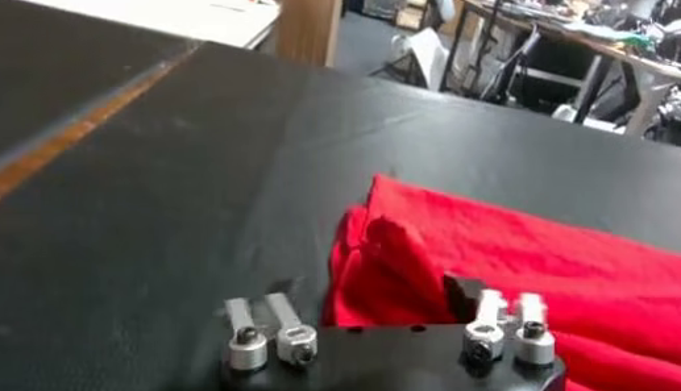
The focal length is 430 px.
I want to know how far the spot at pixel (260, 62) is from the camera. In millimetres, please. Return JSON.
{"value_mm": 543}
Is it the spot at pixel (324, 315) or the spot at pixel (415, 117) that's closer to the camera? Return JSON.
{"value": "spot at pixel (324, 315)"}
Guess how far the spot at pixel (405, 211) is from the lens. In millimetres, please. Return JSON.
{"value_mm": 288}
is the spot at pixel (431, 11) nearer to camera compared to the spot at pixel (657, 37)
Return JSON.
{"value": false}
